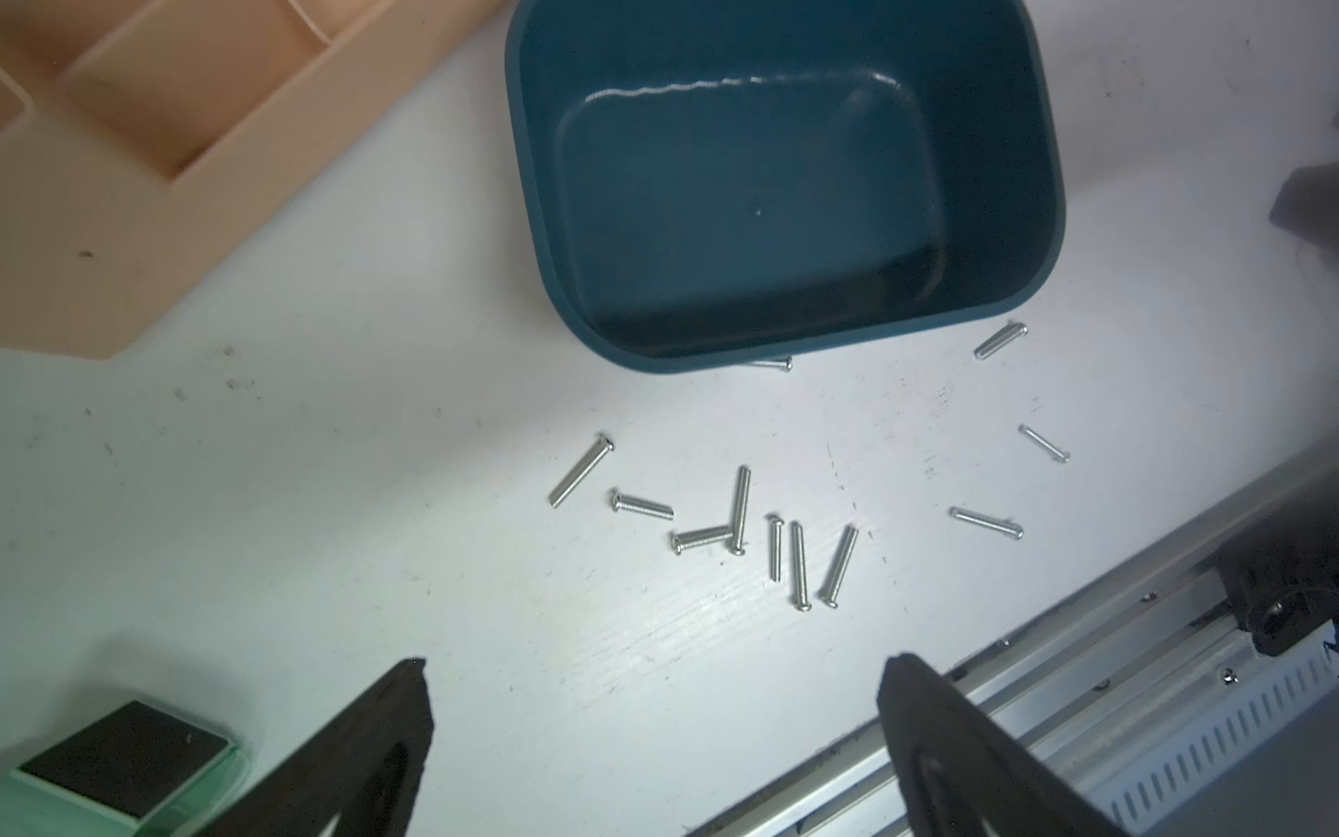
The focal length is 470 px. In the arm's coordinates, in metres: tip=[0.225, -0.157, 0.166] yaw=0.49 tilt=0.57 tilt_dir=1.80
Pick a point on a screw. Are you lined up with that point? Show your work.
Screw: pixel (602, 446)
Where the gripper would land: (616, 540)
Error right in the image ≈ -0.008 m
Error up in the image ≈ 0.046 m
Image right, in the arm's axes = (cos(yaw), sin(yaw)) = (cos(0.49), sin(0.49)) = (0.882, 0.471)
Image up, in the arm's axes = (-sin(yaw), cos(yaw)) = (-0.471, 0.882)
Move = error right · image right + error up · image up = -0.008 · (0.882, 0.471) + 0.046 · (-0.471, 0.882) = (-0.029, 0.037) m
Target = tip + move = (0.225, -0.157) + (-0.029, 0.037) = (0.196, -0.120) m
Length of the move = √((-0.029)² + 0.037²) = 0.047 m
Lined up (within 0.02 m)? 0.047 ≥ 0.02, so no
